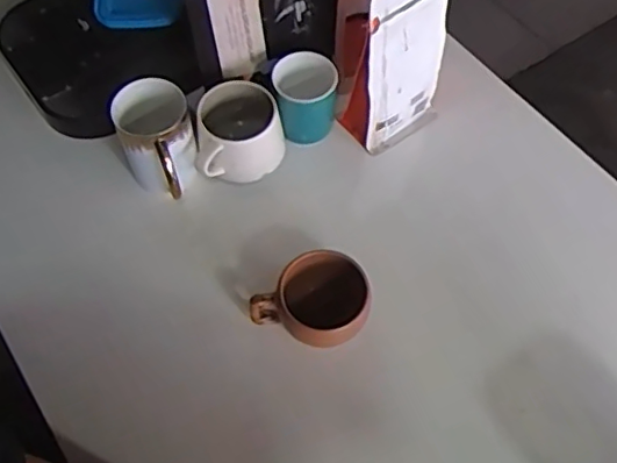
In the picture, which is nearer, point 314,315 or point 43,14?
point 314,315

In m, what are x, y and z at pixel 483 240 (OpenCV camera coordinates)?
(0.173, 0.009, 0.662)

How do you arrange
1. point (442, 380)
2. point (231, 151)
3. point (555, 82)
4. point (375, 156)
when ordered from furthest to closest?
1. point (555, 82)
2. point (375, 156)
3. point (231, 151)
4. point (442, 380)

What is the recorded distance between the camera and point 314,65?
2.166ft

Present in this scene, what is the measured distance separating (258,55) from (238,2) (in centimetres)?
5.7

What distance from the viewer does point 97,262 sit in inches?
25.19

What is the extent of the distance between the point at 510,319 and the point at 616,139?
4.126 ft

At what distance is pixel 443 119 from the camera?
0.704m

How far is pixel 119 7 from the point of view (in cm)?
71.6

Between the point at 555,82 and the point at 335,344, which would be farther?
the point at 555,82

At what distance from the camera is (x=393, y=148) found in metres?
0.706

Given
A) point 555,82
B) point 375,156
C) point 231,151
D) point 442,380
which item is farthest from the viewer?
point 555,82

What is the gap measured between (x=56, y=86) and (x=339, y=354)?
40.1cm

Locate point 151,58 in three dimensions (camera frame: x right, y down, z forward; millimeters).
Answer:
(-160, -175, 678)

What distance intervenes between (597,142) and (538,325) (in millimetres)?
1209

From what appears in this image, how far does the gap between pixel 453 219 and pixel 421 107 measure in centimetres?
12.4

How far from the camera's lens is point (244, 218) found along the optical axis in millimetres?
654

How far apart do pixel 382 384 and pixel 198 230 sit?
23.0 cm

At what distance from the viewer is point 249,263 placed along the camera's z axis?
633mm

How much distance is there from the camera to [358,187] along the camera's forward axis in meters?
0.696

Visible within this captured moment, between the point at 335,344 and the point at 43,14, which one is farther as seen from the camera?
the point at 43,14

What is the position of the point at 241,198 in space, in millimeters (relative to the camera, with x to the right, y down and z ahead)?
(-67, -33, 663)

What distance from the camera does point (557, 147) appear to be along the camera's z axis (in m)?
0.648
